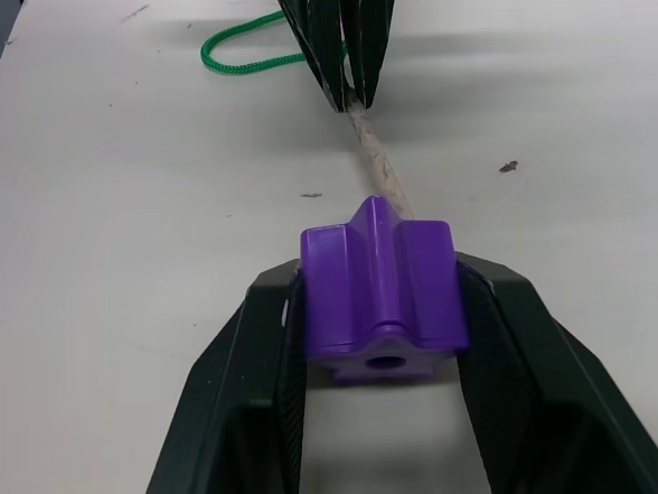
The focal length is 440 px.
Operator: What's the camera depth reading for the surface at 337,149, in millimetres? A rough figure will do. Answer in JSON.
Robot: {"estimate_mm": 128}
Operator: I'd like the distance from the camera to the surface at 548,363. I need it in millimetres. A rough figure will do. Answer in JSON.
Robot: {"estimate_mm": 61}
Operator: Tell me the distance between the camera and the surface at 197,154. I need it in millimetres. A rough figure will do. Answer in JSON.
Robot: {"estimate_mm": 125}
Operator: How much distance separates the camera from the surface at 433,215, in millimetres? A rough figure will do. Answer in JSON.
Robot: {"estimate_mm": 117}
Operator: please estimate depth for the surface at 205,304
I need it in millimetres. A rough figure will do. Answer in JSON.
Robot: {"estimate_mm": 101}
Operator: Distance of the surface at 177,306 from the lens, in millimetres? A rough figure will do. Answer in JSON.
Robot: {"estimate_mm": 101}
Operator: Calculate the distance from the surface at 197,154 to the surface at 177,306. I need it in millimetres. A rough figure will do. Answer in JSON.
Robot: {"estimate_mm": 47}
